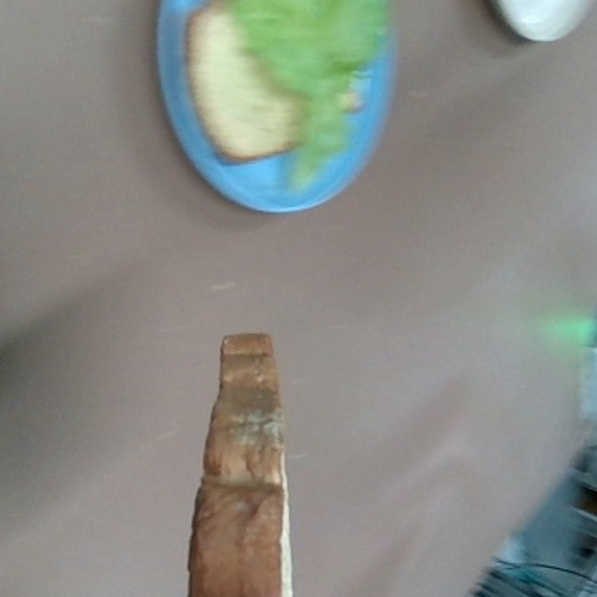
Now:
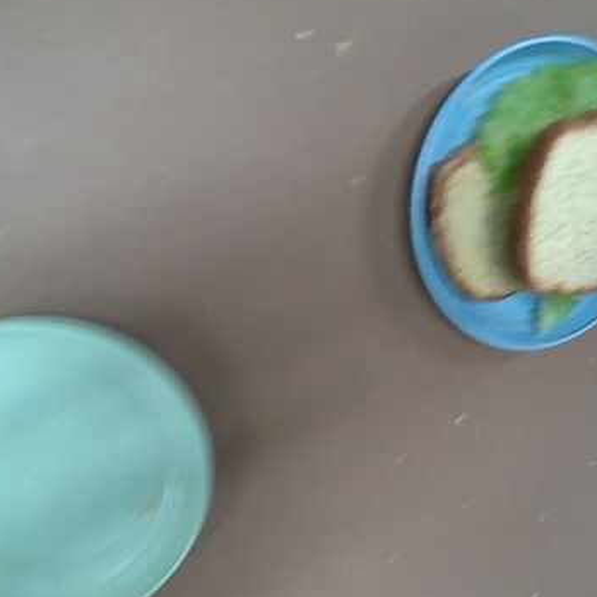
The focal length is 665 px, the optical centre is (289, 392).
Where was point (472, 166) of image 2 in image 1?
[223, 17]
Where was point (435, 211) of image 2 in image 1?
[186, 62]
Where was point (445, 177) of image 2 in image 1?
[196, 26]
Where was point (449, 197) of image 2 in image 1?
[200, 48]
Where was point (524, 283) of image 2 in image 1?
[273, 145]
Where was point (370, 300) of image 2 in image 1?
[127, 157]
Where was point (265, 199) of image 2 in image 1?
[1, 29]
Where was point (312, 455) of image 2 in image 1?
[80, 329]
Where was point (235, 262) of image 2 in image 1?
out of view
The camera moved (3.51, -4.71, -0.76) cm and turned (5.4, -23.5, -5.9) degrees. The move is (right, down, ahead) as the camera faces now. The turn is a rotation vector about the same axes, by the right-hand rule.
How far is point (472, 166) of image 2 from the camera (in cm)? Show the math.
Match in image 1: (223, 17)
Lens distortion: small
Corrected for the turn = (223, 17) rotated by (-5.4, 23.5, 5.9) degrees = (536, 88)
Disparity in y = 88 - 166 = -78 px
Pixels from centre = 88 - 392 = -304 px
Depth = (focal length × move down - pixels from centre × move ahead) / disparity = (665 × (-4.71) - (-304) × (-0.76)) / (-78) = (-3132.15 - 231.04) / (-78) = -3363.19 / (-78) = 43.1 cm
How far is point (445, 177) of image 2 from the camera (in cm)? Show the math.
Match in image 1: (196, 26)
Lens distortion: small
Corrected for the turn = (196, 26) rotated by (-5.4, 23.5, 5.9) degrees = (507, 99)
Disparity in y = 99 - 177 = -78 px
Pixels from centre = 99 - 392 = -293 px
Depth = (focal length × move down - pixels from centre × move ahead) / disparity = (665 × (-4.71) - (-293) × (-0.76)) / (-78) = (-3132.15 - 222.68) / (-78) = -3354.83 / (-78) = 43.0 cm
